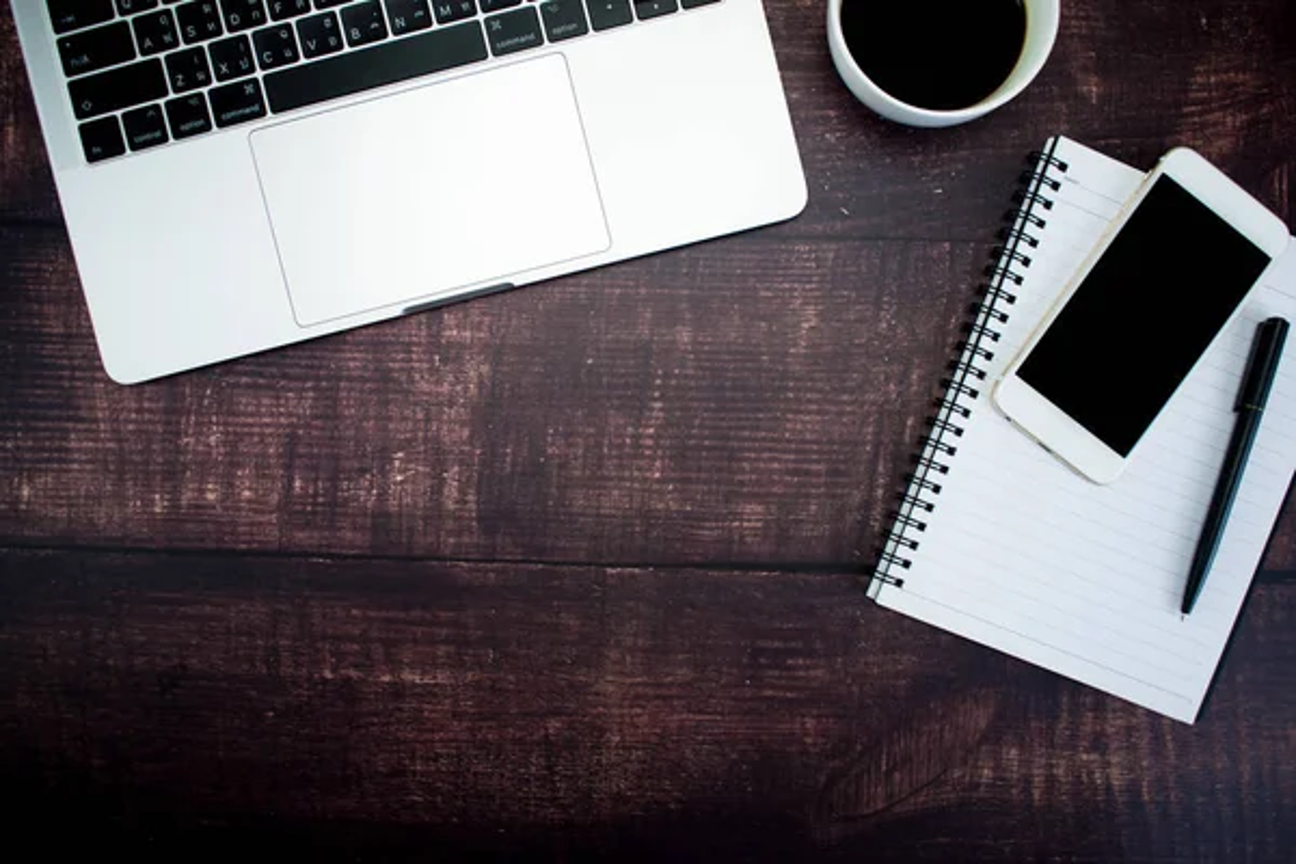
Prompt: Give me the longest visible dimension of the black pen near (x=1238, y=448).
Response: 0.134 metres, roughly.

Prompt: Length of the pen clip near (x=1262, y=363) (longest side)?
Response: 0.040 metres, roughly.

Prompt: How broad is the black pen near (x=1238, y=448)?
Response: It measures about 0.009 metres.

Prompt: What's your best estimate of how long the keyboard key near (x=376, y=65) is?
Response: I make the keyboard key near (x=376, y=65) about 0.093 metres.

